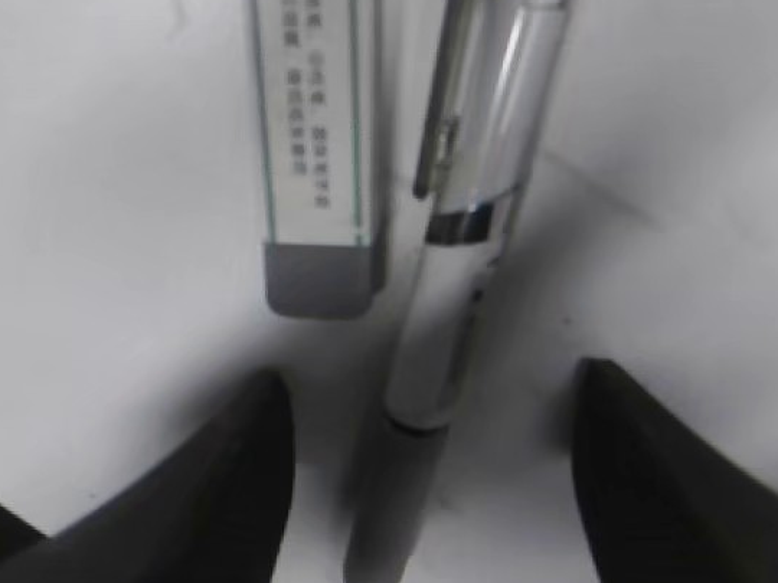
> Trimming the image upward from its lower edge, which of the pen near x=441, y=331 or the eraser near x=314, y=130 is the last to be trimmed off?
The eraser
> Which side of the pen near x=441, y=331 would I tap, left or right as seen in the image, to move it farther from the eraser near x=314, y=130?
Left
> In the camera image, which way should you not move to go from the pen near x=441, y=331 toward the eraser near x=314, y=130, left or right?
Right
